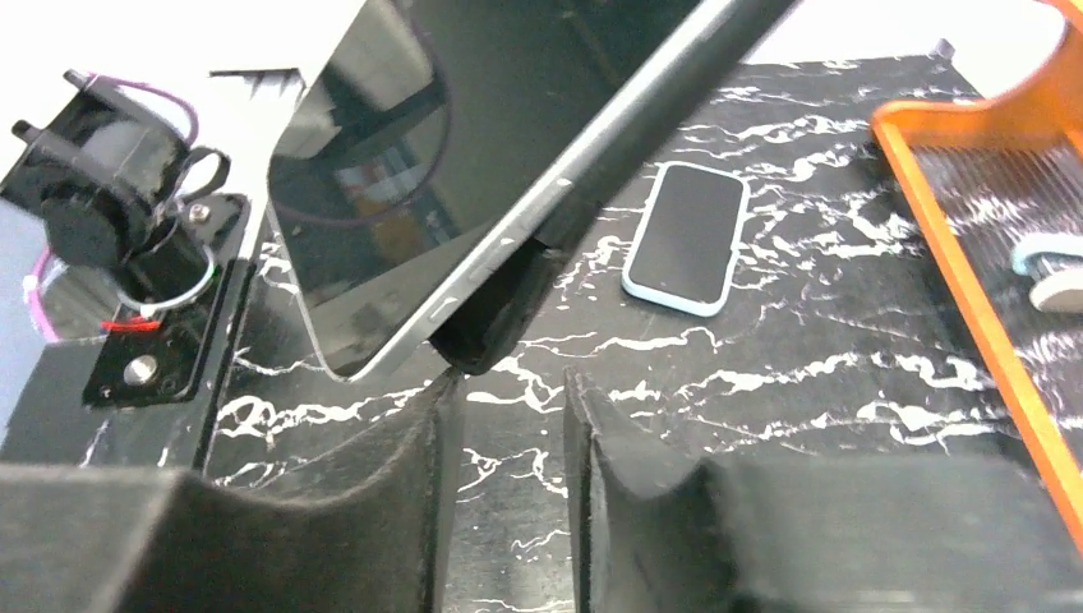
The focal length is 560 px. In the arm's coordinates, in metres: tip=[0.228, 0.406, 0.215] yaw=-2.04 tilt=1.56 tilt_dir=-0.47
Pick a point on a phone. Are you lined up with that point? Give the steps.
Phone: at (682, 256)
Where the gripper would land, going straight down: (513, 377)
Error right in the picture ≈ 0.120 m
Error up in the picture ≈ 0.215 m
Picture right, in the arm's axes = (cos(yaw), sin(yaw)) = (cos(-2.04), sin(-2.04)) = (-0.452, -0.892)
Picture up, in the arm's axes = (-sin(yaw), cos(yaw)) = (0.892, -0.452)
Move = error right × picture right + error up × picture up = 0.120 × (-0.452, -0.892) + 0.215 × (0.892, -0.452) = (0.138, -0.204) m
New position = tip + move = (0.228, 0.406) + (0.138, -0.204) = (0.366, 0.202) m
Distance to move = √(0.138² + (-0.204)²) = 0.246 m
Lined up (within 0.02 m)? 0.246 ≥ 0.02, so no
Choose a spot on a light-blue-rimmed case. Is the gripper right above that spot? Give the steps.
Light-blue-rimmed case: at (694, 307)
Where the gripper would land, going straight down: (513, 377)
Error right in the picture ≈ 0.121 m
Error up in the picture ≈ 0.170 m
Picture right, in the arm's axes = (cos(yaw), sin(yaw)) = (cos(-2.04), sin(-2.04)) = (-0.452, -0.892)
Picture up, in the arm's axes = (-sin(yaw), cos(yaw)) = (0.892, -0.452)
Move = error right × picture right + error up × picture up = 0.121 × (-0.452, -0.892) + 0.170 × (0.892, -0.452) = (0.097, -0.185) m
New position = tip + move = (0.228, 0.406) + (0.097, -0.185) = (0.325, 0.221) m
Distance to move = √(0.097² + (-0.185)²) = 0.209 m
Lined up (within 0.02 m)? 0.209 ≥ 0.02, so no
